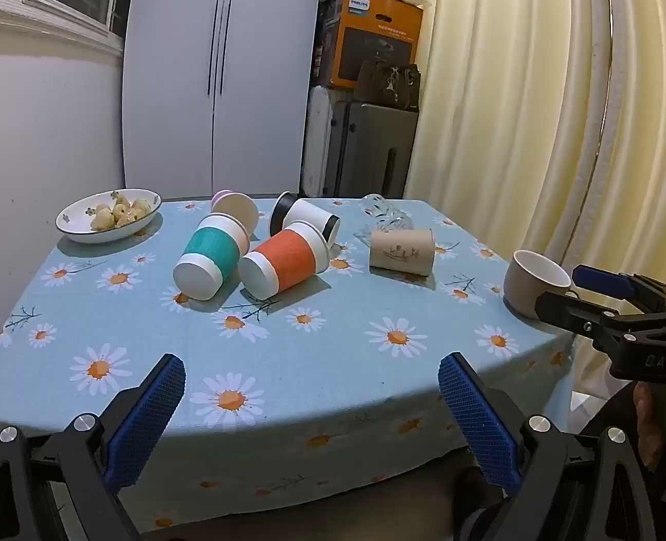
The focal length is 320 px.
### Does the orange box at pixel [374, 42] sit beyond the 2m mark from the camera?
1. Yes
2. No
2. No

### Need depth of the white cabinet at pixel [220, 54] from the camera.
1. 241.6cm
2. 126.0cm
2. 126.0cm

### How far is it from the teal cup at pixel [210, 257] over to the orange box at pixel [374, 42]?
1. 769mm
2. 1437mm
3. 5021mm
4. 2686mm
2. 1437mm

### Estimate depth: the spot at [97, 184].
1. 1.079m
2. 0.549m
1. 1.079m

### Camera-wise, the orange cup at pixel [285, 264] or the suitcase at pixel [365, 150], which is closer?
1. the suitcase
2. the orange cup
2. the orange cup

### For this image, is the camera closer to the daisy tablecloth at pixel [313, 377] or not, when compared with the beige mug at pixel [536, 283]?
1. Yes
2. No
1. Yes

